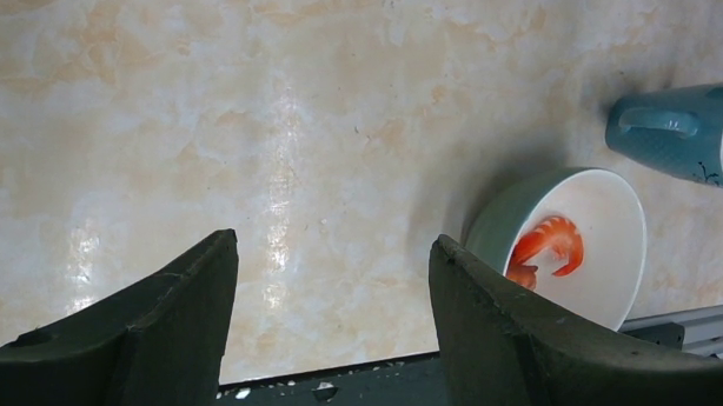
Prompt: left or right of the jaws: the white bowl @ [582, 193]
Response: Right.

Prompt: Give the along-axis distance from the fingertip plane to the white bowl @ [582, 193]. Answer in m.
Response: Around 0.17 m.

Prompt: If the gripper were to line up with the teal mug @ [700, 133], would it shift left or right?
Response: Right.

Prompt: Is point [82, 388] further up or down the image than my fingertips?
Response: Down.

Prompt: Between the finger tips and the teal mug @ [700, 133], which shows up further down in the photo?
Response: The finger tips.

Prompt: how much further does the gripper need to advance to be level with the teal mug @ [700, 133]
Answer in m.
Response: Around 0.19 m.

